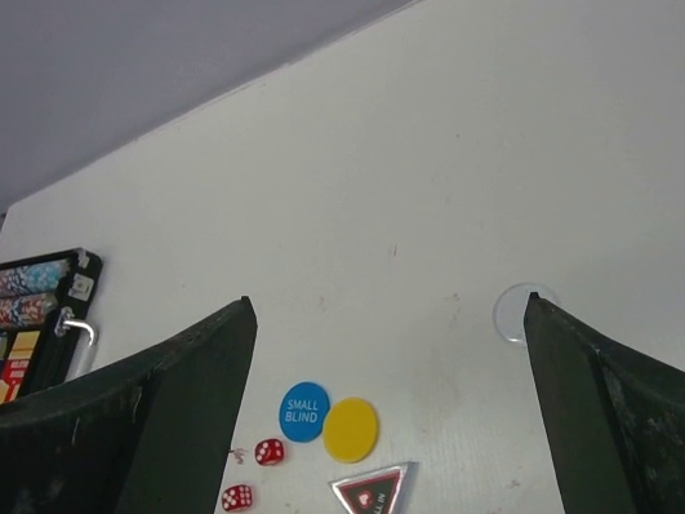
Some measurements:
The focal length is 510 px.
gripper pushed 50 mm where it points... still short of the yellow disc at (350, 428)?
Yes.
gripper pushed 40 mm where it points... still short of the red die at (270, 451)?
Yes.
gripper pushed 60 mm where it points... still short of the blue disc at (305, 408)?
Yes.
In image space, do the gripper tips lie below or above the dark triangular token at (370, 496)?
Above.
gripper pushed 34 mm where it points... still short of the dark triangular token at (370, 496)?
No.
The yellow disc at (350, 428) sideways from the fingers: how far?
Left 42 mm.
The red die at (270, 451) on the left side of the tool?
Yes.
